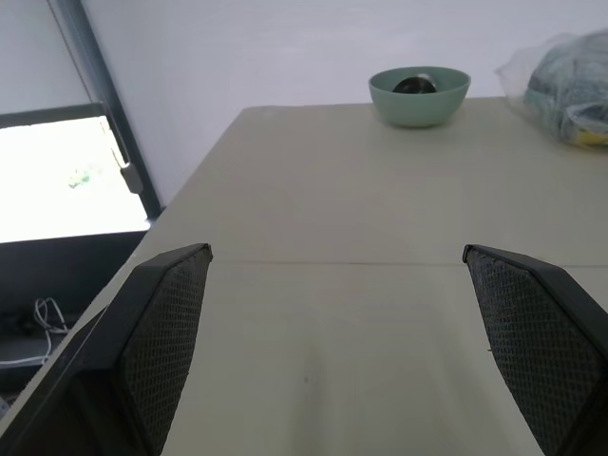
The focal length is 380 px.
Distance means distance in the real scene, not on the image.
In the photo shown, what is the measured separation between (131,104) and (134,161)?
14.5 centimetres

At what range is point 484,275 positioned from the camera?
0.310 ft

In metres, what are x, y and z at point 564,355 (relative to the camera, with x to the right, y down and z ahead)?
(0.046, 0.022, 0.065)

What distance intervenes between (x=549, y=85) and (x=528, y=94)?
35mm

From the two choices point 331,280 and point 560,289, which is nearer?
point 560,289

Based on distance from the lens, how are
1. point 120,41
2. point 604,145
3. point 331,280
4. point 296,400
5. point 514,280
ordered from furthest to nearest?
point 120,41 > point 604,145 > point 331,280 > point 296,400 > point 514,280

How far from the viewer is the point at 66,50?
0.836 m

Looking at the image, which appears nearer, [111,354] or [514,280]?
[111,354]

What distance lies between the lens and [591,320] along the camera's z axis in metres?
0.064

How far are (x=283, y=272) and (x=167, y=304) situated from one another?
9.33 inches

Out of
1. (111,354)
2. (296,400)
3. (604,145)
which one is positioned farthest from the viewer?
(604,145)

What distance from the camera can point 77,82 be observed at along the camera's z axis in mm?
877

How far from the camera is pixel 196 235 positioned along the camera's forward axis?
37.3cm

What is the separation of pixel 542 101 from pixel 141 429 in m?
0.576

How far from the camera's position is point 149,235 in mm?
384

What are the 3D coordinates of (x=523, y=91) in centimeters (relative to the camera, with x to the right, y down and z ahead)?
(31.1, -19.7, 52.1)

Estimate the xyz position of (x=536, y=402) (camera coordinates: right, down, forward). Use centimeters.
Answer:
(4.5, 3.3, 7.2)

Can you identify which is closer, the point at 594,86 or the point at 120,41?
the point at 594,86

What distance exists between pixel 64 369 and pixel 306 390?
0.177 metres

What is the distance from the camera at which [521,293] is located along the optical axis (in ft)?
0.256

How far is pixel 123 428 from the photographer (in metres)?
0.061

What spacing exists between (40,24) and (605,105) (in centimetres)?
103.9

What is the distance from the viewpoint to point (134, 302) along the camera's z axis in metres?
0.067
